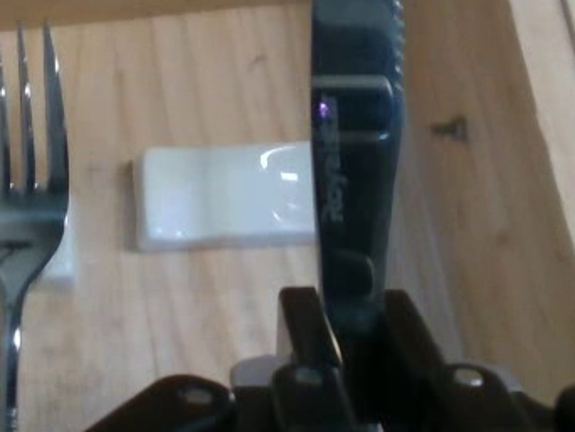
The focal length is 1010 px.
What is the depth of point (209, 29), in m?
0.359
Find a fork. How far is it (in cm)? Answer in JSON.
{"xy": [14, 224], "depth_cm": 31.1}
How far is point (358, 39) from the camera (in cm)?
16.3
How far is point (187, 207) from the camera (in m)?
0.323
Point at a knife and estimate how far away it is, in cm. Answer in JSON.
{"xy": [357, 26], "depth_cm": 16.3}
